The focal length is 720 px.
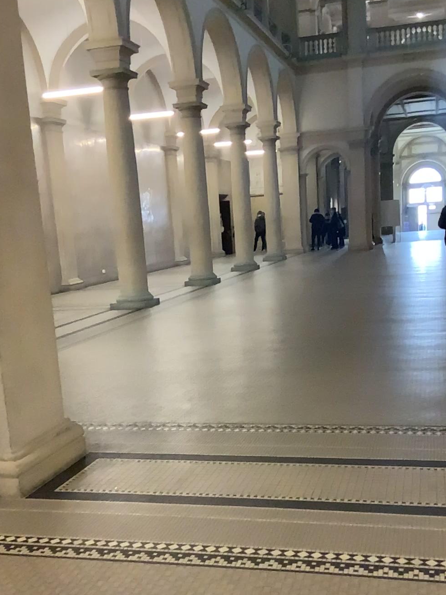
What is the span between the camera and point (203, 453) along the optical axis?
470 centimetres

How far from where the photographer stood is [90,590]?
3.03m

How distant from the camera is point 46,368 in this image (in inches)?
188

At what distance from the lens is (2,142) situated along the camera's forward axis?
14.1ft

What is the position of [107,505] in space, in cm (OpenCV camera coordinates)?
(-65, 116, 401)

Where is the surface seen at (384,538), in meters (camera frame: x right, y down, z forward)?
(0.75, 1.12, 3.30)

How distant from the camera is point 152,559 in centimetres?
328

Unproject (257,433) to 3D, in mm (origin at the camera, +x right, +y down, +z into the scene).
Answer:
(239, 933, 4931)

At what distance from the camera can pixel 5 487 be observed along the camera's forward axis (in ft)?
13.9

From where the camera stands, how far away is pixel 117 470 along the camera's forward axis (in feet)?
14.8

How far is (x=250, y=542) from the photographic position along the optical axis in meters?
3.39

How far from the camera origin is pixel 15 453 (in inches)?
171
